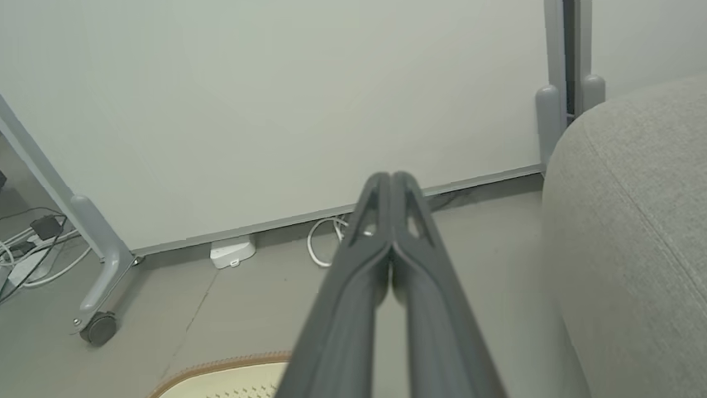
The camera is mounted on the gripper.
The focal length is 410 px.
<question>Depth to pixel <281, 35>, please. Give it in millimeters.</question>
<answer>644</answer>
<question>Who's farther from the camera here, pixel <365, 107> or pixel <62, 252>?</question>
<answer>pixel <62, 252></answer>
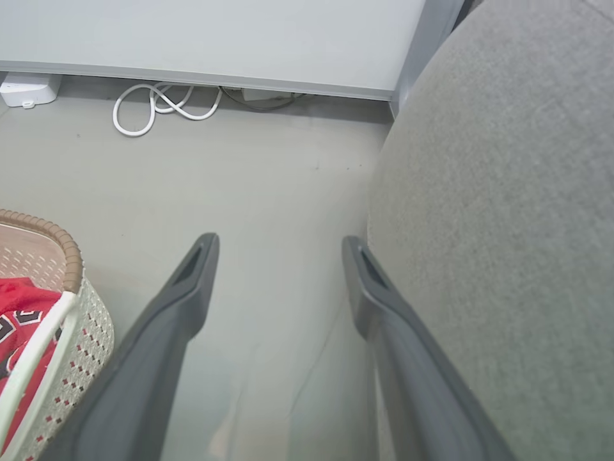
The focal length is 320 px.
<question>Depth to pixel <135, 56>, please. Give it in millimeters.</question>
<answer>492</answer>
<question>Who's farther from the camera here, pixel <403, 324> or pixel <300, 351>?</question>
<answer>pixel <300, 351></answer>
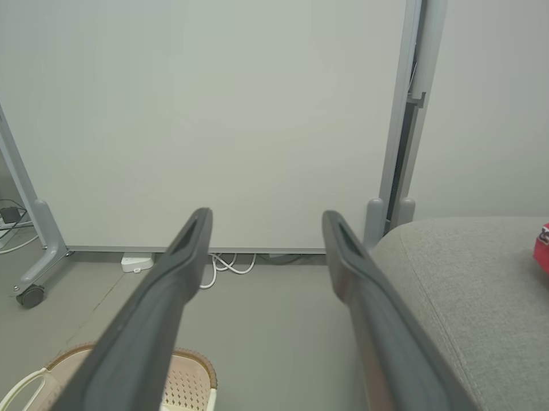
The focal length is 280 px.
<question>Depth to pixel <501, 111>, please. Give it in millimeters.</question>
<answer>602</answer>
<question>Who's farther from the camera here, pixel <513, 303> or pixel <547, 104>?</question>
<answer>pixel <547, 104></answer>
